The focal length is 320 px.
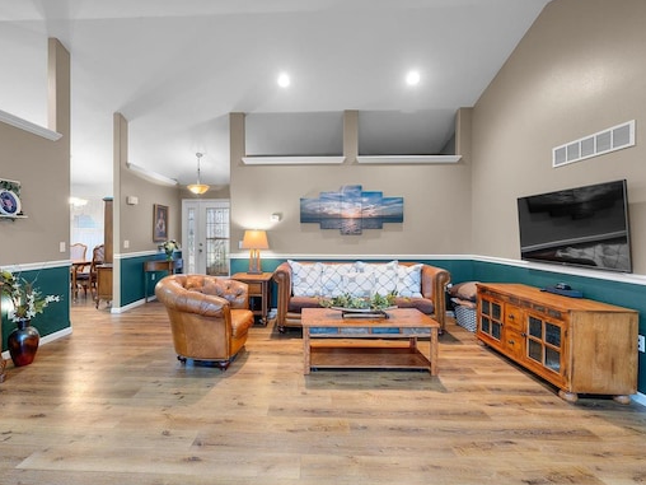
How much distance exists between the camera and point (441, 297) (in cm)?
436

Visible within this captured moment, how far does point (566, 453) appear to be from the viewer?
2.11m

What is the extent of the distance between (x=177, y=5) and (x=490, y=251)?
16.5 ft

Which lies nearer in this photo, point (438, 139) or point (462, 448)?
point (462, 448)

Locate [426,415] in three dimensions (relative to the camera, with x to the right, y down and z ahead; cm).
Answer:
(74, 126, 245)

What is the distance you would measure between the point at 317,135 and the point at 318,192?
4.59ft

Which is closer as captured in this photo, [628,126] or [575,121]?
[628,126]

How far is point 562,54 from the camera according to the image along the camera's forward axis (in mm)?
3595

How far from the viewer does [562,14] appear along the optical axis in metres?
3.57

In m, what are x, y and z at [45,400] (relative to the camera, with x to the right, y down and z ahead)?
(-2.23, 1.26, 2.42)

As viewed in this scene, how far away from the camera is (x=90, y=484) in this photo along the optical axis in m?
1.64

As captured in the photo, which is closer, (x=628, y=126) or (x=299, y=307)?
(x=628, y=126)

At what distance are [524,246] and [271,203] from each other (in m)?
3.56

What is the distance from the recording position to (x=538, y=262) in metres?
3.88

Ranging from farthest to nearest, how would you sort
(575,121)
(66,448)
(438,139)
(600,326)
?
(438,139) → (575,121) → (600,326) → (66,448)

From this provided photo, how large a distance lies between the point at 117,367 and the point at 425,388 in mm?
2931

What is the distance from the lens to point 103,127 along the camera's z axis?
536 cm

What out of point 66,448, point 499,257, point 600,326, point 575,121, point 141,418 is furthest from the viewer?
point 499,257

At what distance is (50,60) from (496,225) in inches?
247

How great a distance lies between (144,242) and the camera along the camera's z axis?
237 inches

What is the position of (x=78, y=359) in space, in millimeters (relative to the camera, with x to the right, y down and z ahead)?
(-2595, 1236, 3216)

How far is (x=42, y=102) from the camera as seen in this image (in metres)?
4.76

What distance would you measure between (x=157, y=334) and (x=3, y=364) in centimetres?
160
